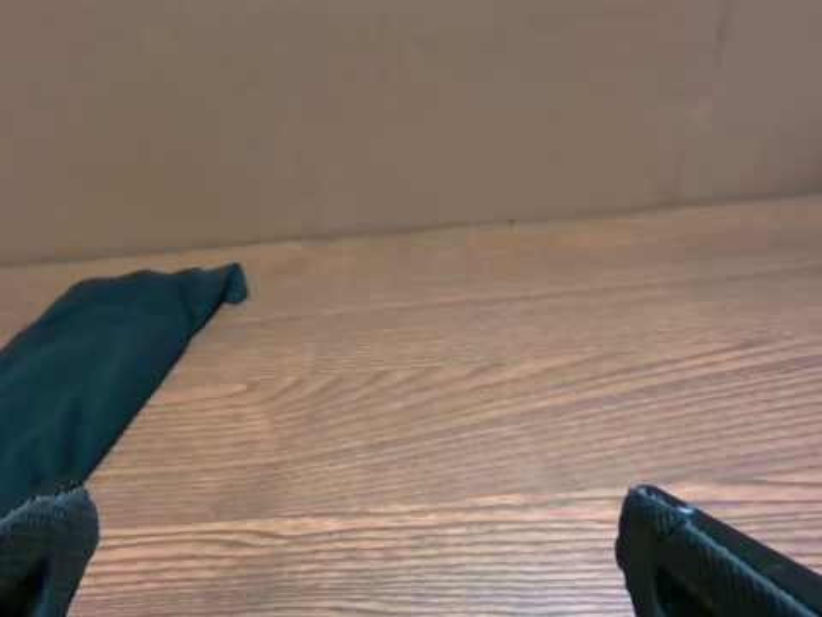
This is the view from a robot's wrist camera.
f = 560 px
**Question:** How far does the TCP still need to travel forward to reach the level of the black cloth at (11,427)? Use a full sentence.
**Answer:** To be level with the black cloth at (11,427), the gripper must still advance 8.3 inches.

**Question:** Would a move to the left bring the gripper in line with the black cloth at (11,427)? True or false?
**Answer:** true

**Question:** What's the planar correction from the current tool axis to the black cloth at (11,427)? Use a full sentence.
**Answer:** Aligning the claw with the black cloth at (11,427) in the gripper's frame takes 8.7 inches to the left and 5.8 inches down.

